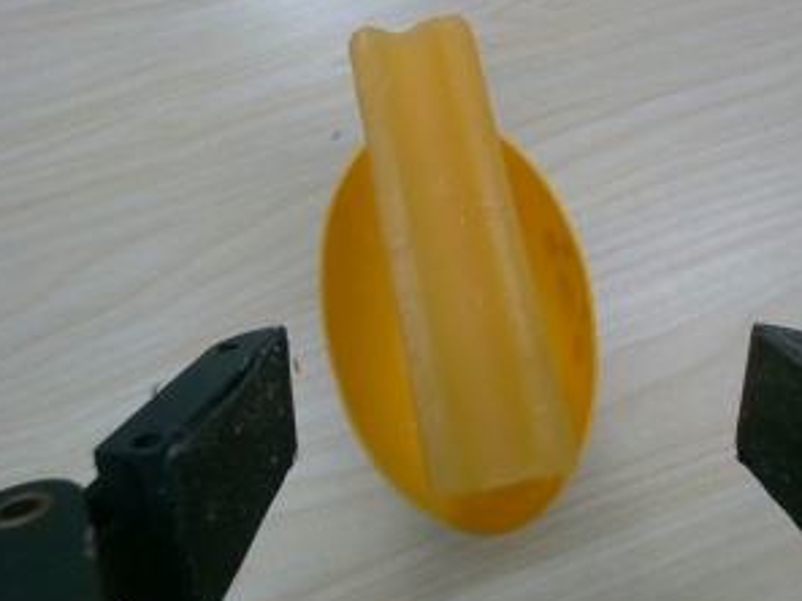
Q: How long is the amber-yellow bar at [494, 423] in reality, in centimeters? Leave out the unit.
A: 11.0
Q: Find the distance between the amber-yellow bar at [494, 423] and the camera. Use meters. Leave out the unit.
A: 0.128
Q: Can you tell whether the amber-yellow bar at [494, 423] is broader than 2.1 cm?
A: yes
